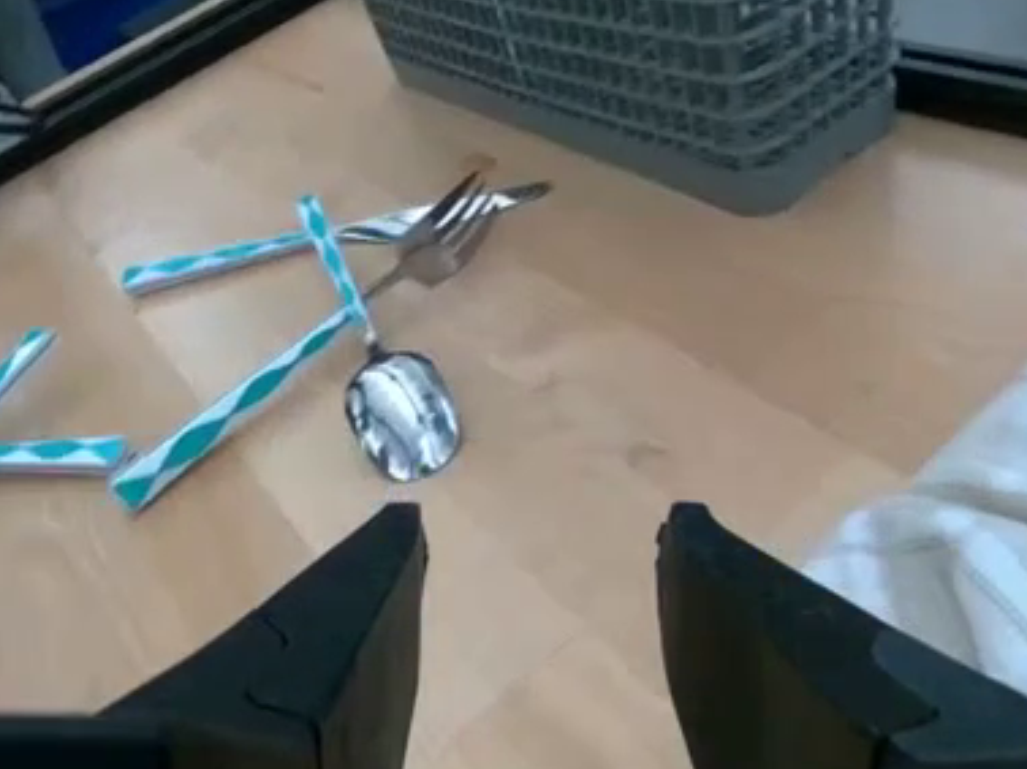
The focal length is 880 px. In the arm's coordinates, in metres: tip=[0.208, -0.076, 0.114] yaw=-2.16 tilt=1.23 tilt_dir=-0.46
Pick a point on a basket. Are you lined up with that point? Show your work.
Basket: pixel (650, 23)
Spot straight below the gripper: below the image
Gap right in the image ≈ 0.047 m
Gap up in the image ≈ 0.262 m
Image right, in the arm's axes = (cos(yaw), sin(yaw)) = (cos(-2.16), sin(-2.16)) = (-0.556, -0.831)
Image up, in the arm's axes = (-sin(yaw), cos(yaw)) = (0.831, -0.556)
Move = gap right × image right + gap up × image up = 0.047 × (-0.556, -0.831) + 0.262 × (0.831, -0.556) = (0.192, -0.185) m
New position = tip + move = (0.208, -0.076) + (0.192, -0.185) = (0.400, -0.261) m
Distance to move = √(0.192² + (-0.185)²) = 0.267 m
Lined up (within 0.02 m)? 0.267 ≥ 0.02, so no
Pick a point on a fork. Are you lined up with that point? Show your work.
Fork: pixel (444, 240)
Spot straight below the gripper: below the image
Gap right in the image ≈ -0.062 m
Gap up in the image ≈ 0.273 m
Image right, in the arm's axes = (cos(yaw), sin(yaw)) = (cos(-2.16), sin(-2.16)) = (-0.556, -0.831)
Image up, in the arm's axes = (-sin(yaw), cos(yaw)) = (0.831, -0.556)
Move = gap right × image right + gap up × image up = -0.062 × (-0.556, -0.831) + 0.273 × (0.831, -0.556) = (0.261, -0.100) m
New position = tip + move = (0.208, -0.076) + (0.261, -0.100) = (0.469, -0.176) m
Distance to move = √(0.261² + (-0.100)²) = 0.280 m
Lined up (within 0.02 m)? 0.280 ≥ 0.02, so no
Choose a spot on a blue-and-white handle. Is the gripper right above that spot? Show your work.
Blue-and-white handle: pixel (156, 471)
Spot straight below the gripper: below the image
Gap right in the image ≈ -0.174 m
Gap up in the image ≈ 0.160 m
Image right, in the arm's axes = (cos(yaw), sin(yaw)) = (cos(-2.16), sin(-2.16)) = (-0.556, -0.831)
Image up, in the arm's axes = (-sin(yaw), cos(yaw)) = (0.831, -0.556)
Move = gap right × image right + gap up × image up = -0.174 × (-0.556, -0.831) + 0.160 × (0.831, -0.556) = (0.230, 0.056) m
New position = tip + move = (0.208, -0.076) + (0.230, 0.056) = (0.438, -0.020) m
Distance to move = √(0.230² + 0.056²) = 0.237 m
Lined up (within 0.02 m)? 0.237 ≥ 0.02, so no
